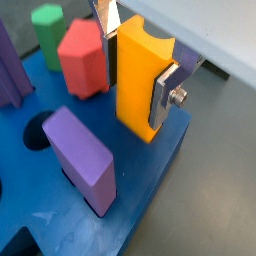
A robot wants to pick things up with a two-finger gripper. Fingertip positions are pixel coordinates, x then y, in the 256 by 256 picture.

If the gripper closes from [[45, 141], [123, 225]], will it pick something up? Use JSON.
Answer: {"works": true}

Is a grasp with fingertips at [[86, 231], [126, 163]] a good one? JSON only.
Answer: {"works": true}

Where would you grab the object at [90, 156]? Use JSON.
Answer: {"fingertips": [[41, 201], [117, 136]]}

